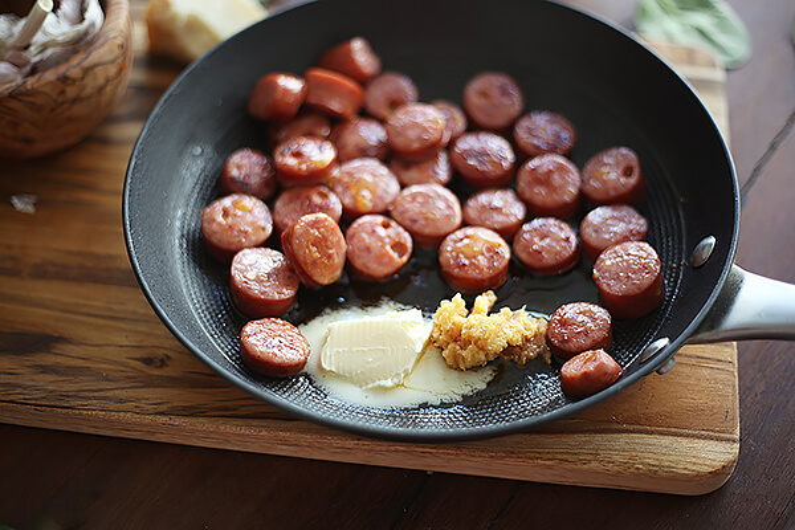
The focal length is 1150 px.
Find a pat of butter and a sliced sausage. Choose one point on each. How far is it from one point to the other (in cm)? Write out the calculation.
Pat of butter: at (375, 347), depth ≈ 48.7 cm
Sliced sausage: at (630, 278), depth ≈ 49.5 cm
Offset across the image ≈ 11.4 cm
Depth offset = 49.5 - 48.7 = 0.8 cm
Total distance = √(offset across the image² + depth offset²) = √(11.4² + 0.8²) = 11.4 cm
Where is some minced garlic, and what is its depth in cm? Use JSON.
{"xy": [486, 333], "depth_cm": 48.2}
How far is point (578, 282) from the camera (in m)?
0.52
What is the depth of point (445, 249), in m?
0.53
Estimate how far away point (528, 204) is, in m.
0.55
